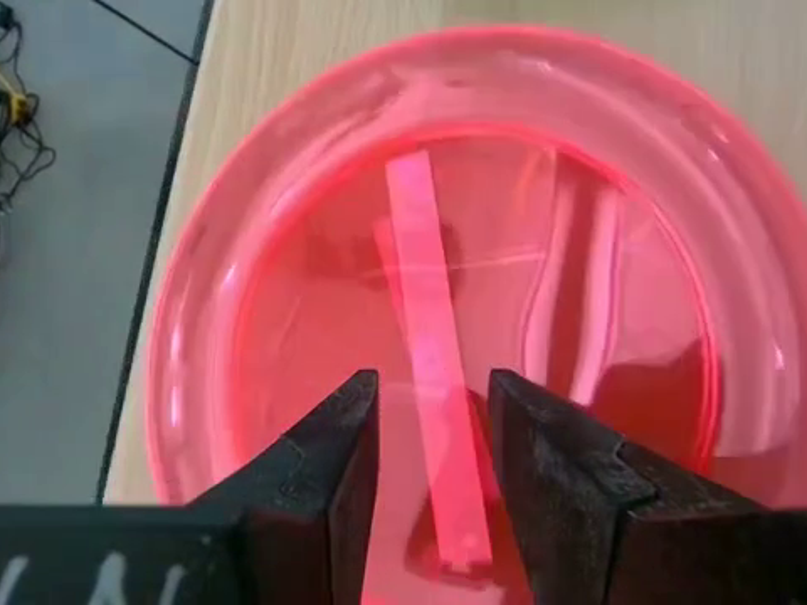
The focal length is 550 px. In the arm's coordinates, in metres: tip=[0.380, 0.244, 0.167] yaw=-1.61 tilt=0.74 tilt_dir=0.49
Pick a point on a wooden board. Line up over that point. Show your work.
Wooden board: pixel (806, 64)
Where the gripper would land: (463, 409)
Error right in the picture ≈ 0.074 m
Error up in the picture ≈ 0.063 m
Picture right, in the arm's axes = (cos(yaw), sin(yaw)) = (cos(-1.61), sin(-1.61)) = (-0.039, -0.999)
Picture up, in the arm's axes = (-sin(yaw), cos(yaw)) = (0.999, -0.039)
Move = error right · picture right + error up · picture up = 0.074 · (-0.039, -0.999) + 0.063 · (0.999, -0.039) = (0.060, -0.076) m
Target = tip + move = (0.380, 0.244) + (0.060, -0.076) = (0.440, 0.168) m
Length of the move = √(0.060² + (-0.076)²) = 0.097 m
Lined up before moving (within 0.02 m)? 0.097 ≥ 0.02, so no
